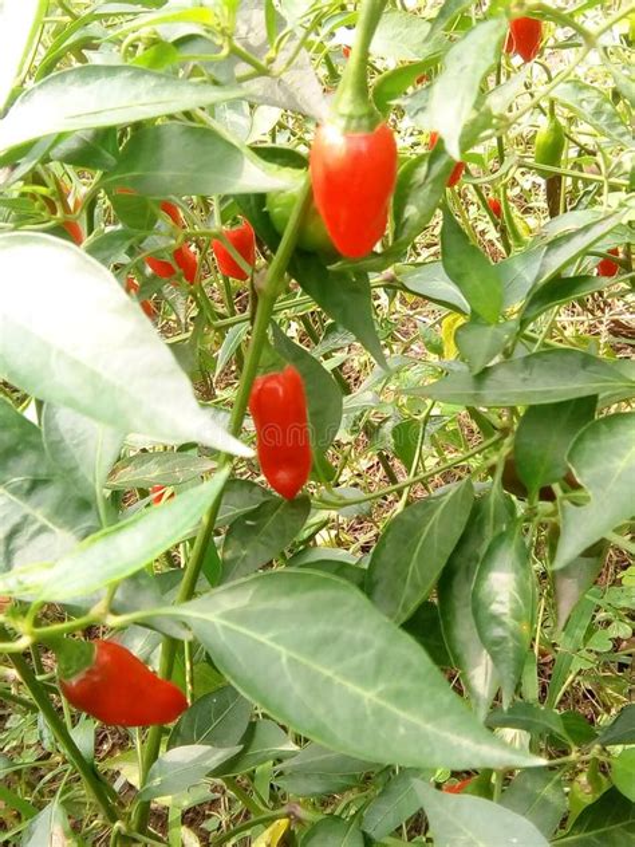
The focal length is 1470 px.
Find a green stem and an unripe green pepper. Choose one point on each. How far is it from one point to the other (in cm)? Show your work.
Green stem: pixel (233, 428), depth ≈ 47.9 cm
Unripe green pepper: pixel (307, 227), depth ≈ 44.1 cm
Offset in the image plane ≈ 6.5 cm
Depth offset = 47.9 - 44.1 = 3.8 cm
Distance = √(offset in the image plane² + depth offset²) = √(6.5² + 3.8²) = 7.5 cm
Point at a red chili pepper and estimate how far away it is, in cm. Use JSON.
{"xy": [354, 184], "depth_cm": 40.0}
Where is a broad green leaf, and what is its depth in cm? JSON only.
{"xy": [339, 672], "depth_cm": 37.3}
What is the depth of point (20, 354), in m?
0.353
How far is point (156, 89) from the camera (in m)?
0.391
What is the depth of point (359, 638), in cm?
37.4
